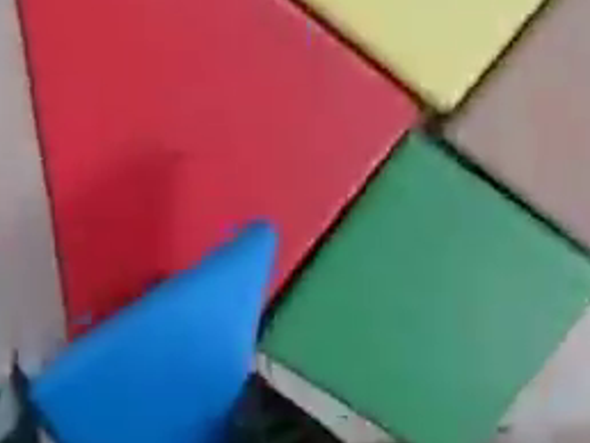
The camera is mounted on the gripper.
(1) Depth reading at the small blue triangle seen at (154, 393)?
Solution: Around 114 millimeters
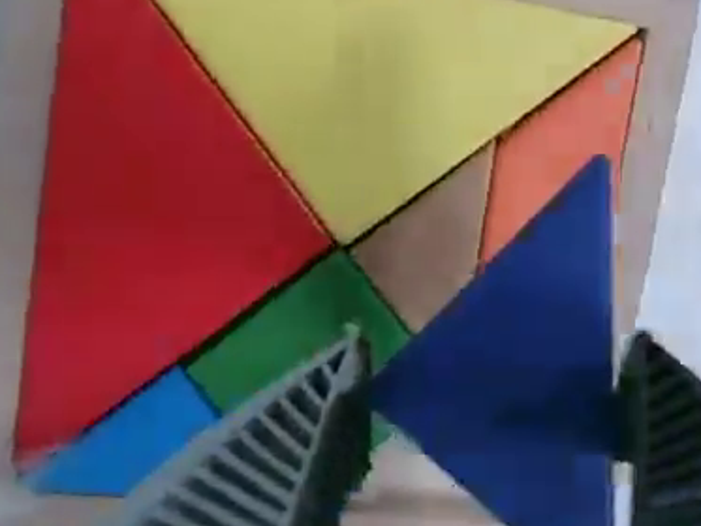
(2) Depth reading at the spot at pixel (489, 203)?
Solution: Around 159 millimeters
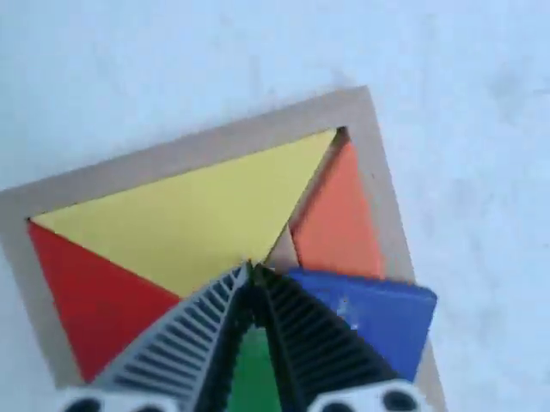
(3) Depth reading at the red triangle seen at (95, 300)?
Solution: Around 120 millimeters
